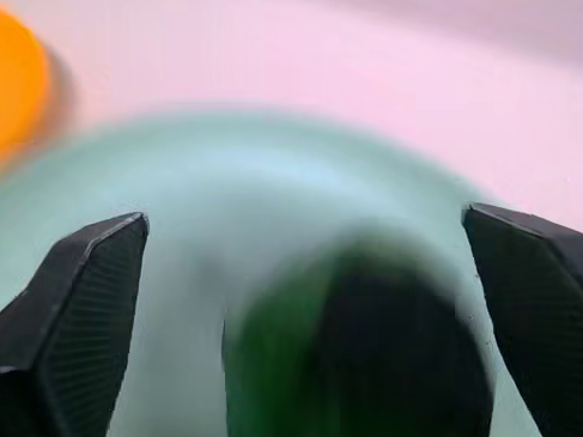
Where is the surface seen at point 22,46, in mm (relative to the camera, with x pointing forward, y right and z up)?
(211, -128, 82)

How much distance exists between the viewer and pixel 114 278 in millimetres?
80

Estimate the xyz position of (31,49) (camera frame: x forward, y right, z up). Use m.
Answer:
(0.210, -0.122, 0.079)

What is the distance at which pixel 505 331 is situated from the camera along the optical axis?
8.8 cm

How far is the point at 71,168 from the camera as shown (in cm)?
16.6

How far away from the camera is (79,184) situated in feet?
0.538

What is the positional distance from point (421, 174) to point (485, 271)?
0.364 ft

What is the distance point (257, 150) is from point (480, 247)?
110 millimetres

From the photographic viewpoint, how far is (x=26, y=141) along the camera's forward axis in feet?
0.592

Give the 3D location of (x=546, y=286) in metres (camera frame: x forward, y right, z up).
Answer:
(0.076, 0.039, -0.010)

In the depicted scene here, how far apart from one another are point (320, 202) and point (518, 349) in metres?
0.105

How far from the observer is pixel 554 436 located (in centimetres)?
7.5

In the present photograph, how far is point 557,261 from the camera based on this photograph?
7.4cm

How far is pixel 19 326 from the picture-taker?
0.195ft

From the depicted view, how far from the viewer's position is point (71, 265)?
0.069m

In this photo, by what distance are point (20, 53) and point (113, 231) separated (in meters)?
0.177

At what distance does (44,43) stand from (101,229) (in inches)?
8.03

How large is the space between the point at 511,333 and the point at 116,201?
0.131 m
